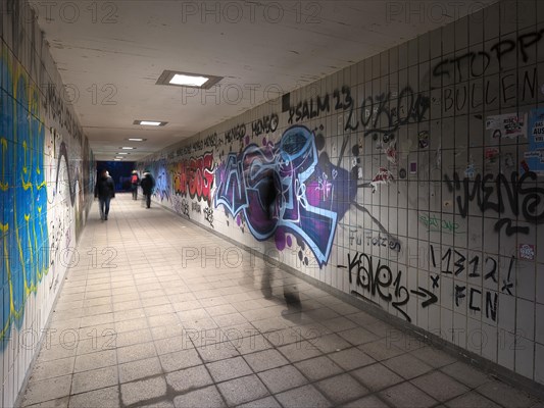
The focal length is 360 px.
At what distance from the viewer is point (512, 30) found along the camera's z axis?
9.33 feet

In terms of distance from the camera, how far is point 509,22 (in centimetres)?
287

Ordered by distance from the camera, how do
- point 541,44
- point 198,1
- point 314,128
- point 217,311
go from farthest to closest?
point 314,128 > point 217,311 > point 198,1 > point 541,44

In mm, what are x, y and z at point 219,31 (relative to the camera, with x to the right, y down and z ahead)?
(-530, -1770, 3742)

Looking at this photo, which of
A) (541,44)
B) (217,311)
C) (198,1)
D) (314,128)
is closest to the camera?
(541,44)

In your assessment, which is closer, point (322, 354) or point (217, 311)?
point (322, 354)

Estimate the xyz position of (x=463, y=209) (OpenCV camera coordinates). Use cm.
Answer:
(173, 5, 324)

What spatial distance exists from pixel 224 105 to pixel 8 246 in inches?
216

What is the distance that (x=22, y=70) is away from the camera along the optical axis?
9.84ft

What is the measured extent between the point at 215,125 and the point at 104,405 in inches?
321

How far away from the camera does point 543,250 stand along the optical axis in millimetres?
2672

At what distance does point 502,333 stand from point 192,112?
7.08 meters

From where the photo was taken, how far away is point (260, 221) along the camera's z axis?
7.49 metres

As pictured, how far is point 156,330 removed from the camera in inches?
158

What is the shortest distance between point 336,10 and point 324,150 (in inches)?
88.6

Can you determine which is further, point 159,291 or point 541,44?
point 159,291

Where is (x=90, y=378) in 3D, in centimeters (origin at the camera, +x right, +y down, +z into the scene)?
(-152, 147, 309)

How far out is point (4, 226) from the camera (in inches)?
93.4

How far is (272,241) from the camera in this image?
23.1ft

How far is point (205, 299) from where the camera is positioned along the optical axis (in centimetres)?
500

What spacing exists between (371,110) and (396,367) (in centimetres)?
282

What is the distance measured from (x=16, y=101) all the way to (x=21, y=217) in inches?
34.6

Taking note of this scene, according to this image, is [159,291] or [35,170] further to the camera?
[159,291]
